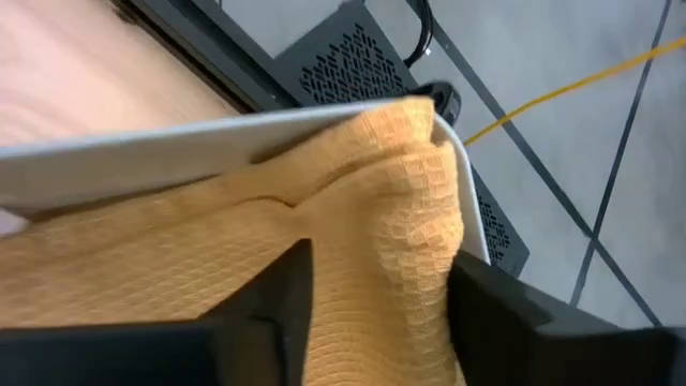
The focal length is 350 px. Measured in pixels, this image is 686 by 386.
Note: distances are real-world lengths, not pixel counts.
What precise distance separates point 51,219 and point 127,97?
0.164 feet

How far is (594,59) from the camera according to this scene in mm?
2000

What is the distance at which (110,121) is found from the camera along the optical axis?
126mm

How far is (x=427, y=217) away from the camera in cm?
8.7

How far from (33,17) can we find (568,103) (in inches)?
86.85

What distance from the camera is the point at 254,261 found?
0.400ft

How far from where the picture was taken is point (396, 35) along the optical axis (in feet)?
3.96

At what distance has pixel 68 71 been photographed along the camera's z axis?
4.76 inches

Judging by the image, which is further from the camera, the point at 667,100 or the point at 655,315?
the point at 667,100

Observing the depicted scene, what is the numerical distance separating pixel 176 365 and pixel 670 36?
12.201 feet

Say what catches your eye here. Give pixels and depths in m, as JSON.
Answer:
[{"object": "orange waffle-textured cloth", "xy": [214, 267], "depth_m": 0.122}]

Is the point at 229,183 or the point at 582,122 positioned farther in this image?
the point at 582,122

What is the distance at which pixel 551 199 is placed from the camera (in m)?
1.71

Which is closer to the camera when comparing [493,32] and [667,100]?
[493,32]

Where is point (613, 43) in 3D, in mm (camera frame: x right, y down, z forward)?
(1672, -941, 2126)

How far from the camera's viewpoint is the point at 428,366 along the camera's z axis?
90 millimetres

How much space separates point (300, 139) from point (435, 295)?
5.7 centimetres

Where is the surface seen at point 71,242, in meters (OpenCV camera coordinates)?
(-0.090, 0.016, 0.112)
